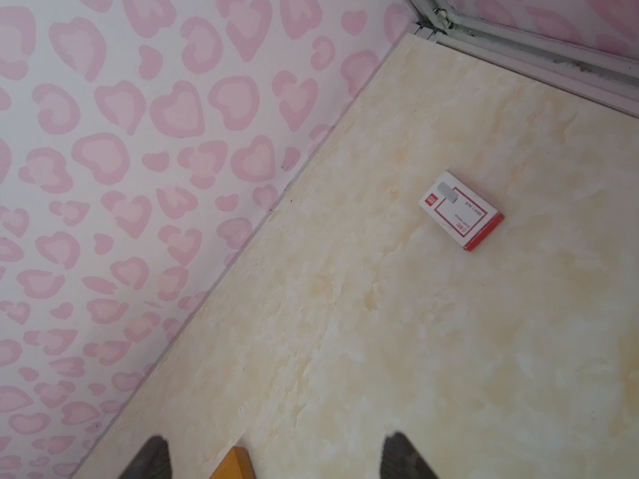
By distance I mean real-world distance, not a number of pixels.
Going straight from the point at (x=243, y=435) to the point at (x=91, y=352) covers 38 cm.
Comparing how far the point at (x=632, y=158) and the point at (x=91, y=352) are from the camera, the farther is the point at (x=91, y=352).
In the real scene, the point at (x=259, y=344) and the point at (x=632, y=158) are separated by 41 cm, point to point.
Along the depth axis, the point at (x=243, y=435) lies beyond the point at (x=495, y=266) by 13 cm.
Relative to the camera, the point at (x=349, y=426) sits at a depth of 38 cm.
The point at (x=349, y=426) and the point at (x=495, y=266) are 19 cm apart.
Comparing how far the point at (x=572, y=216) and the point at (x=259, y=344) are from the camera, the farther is the point at (x=259, y=344).
